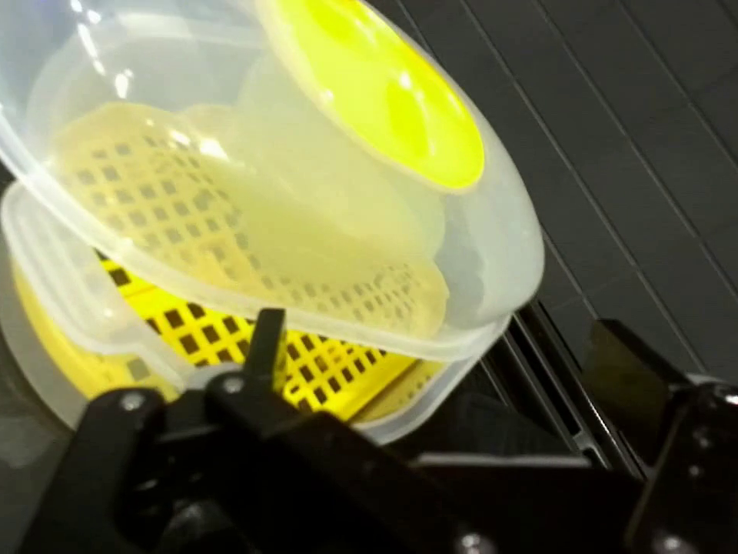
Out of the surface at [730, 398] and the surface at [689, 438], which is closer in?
surface at [689, 438]
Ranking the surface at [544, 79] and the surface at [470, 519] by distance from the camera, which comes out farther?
surface at [544, 79]
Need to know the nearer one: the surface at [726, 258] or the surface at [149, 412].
surface at [149, 412]
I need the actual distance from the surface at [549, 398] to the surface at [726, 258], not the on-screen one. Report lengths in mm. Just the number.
170
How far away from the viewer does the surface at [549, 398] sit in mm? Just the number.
480
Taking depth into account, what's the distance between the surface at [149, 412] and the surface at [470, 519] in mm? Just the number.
61
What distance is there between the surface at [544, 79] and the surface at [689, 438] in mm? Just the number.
436
